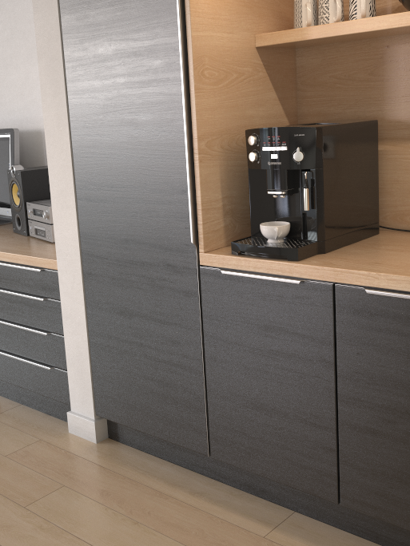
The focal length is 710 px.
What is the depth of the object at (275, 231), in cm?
224.2
